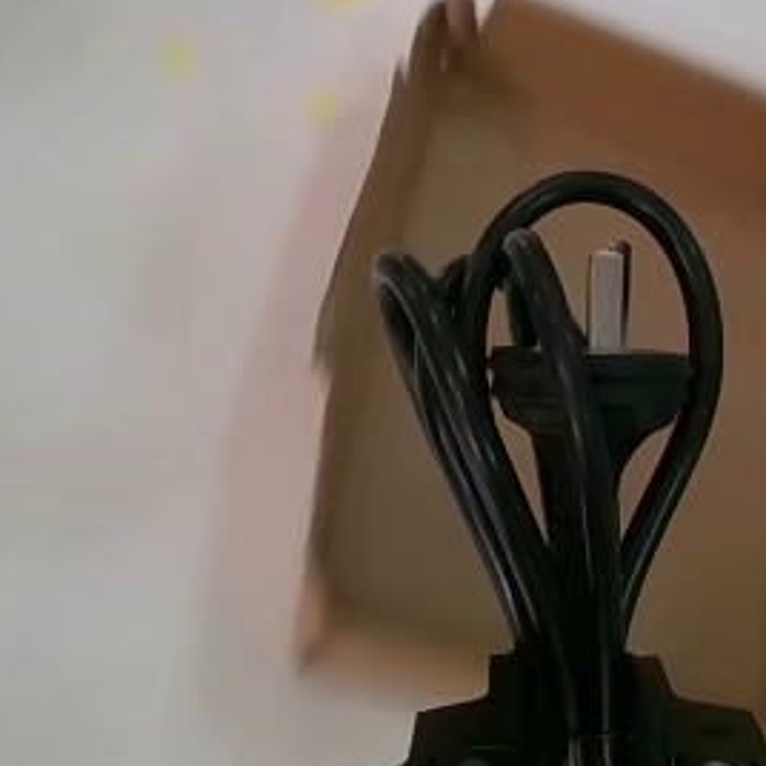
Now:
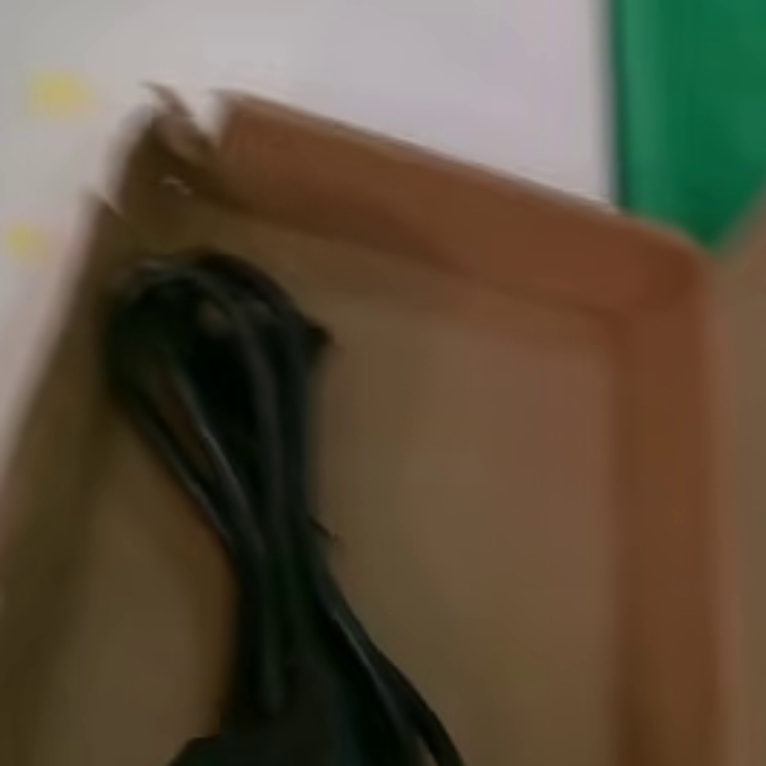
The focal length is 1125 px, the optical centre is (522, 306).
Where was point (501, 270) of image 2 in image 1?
[709, 159]
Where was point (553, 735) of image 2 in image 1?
[734, 550]
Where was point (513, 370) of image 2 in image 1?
[713, 247]
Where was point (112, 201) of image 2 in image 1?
[406, 76]
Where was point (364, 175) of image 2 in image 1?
[604, 67]
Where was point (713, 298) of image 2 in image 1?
out of view
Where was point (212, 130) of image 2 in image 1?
[480, 20]
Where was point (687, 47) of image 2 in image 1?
out of view
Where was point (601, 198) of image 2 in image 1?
out of view
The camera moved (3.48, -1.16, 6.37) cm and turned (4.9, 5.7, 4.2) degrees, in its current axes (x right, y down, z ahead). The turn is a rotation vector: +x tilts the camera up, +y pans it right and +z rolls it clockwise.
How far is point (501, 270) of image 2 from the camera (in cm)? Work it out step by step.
Match in image 1: (709, 159)
Lens distortion: small
Without the rotation = (709, 159) rotated by (-4.9, -5.7, -4.2) degrees = (587, 248)
Shift in x = 587 - 501 = 86 px
Pixels from centre = 587 - 522 = 65 px
Depth = (focal length × move right - pixels from centre × move ahead) / shift = (1125 × 3.48 - 65 × 6.37) / 86 = (3915 - 414.05) / 86 = 3500.95 / 86 = 40.7 cm
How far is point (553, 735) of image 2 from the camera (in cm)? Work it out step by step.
Match in image 1: (734, 550)
Lens distortion: small
Without the rotation = (734, 550) rotated by (-4.9, -5.7, -4.2) degrees = (644, 636)
Shift in y = 636 - 735 = -99 px
Pixels from centre = 636 - 306 = 330 px
Depth = (focal length × move down - pixels from centre × move ahead) / shift = (1125 × (-1.16) - 330 × 6.37) / (-99) = (-1305 - 2102.1) / (-99) = -3407.1 / (-99) = 34.4 cm
